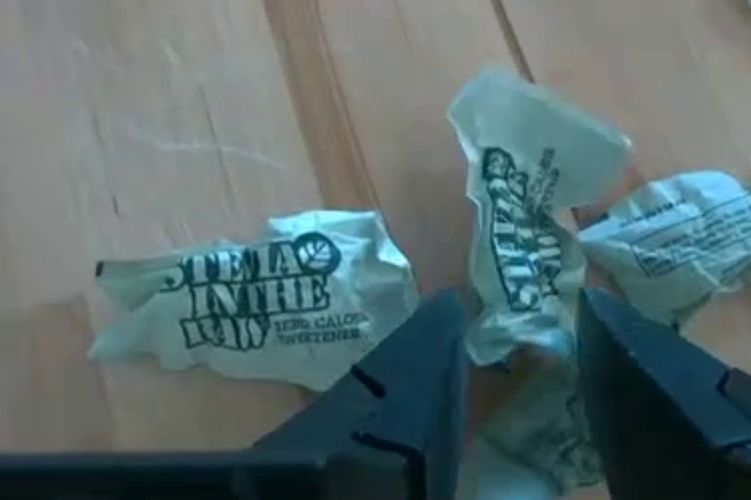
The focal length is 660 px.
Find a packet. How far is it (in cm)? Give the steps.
Pixel: (547, 153)
Edge pixels: (535, 86), (556, 352)
Size in pixels = √((556 − 535)² + (352 − 86)²) = 267 px
Real size ≈ 4.4 cm
Depth = focal length × real size / size in pixels = 660 × 4.4 / 267 = 10.9 cm
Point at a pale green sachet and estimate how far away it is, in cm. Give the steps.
Pixel: (274, 308)
Edge pixels: (115, 300), (416, 300)
Size in pixels = 416 − 115 = 301 px
Real size ≈ 4.9 cm
Depth = focal length × real size / size in pixels = 660 × 4.9 / 301 = 10.7 cm
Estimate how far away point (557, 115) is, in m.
0.11
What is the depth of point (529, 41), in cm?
13.2
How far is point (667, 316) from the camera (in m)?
0.12
